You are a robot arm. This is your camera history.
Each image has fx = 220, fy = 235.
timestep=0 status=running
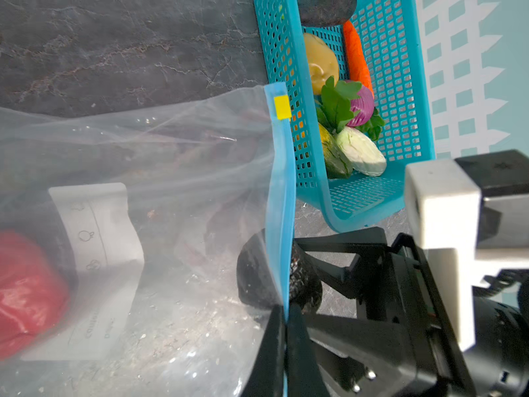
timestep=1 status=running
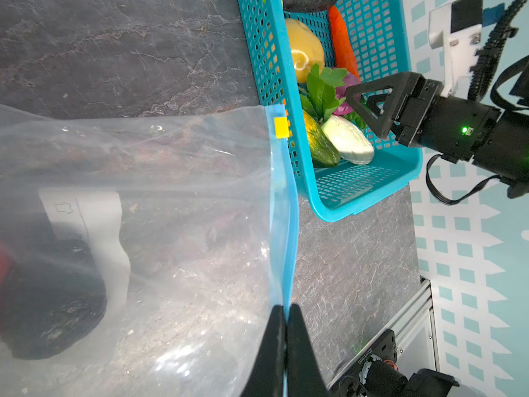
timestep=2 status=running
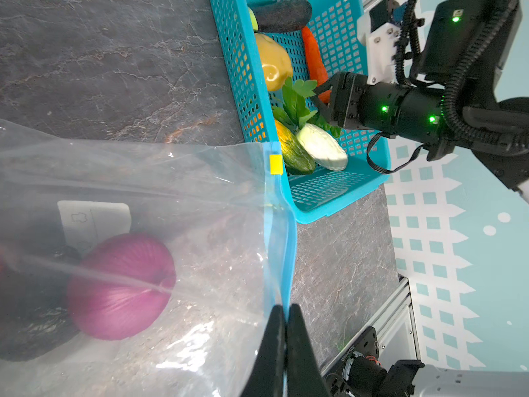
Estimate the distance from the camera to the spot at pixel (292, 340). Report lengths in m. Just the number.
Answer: 0.073
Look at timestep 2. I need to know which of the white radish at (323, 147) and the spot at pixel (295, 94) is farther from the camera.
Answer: white radish at (323, 147)
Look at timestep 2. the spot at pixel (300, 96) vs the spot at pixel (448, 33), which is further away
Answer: spot at pixel (300, 96)
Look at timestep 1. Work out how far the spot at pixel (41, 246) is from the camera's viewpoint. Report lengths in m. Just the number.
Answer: 0.200
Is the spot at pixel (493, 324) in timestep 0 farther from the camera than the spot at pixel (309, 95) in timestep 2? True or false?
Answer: false
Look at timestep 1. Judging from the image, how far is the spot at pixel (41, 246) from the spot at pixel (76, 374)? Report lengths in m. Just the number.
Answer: 0.109
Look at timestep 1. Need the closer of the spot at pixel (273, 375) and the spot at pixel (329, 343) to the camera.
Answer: spot at pixel (273, 375)
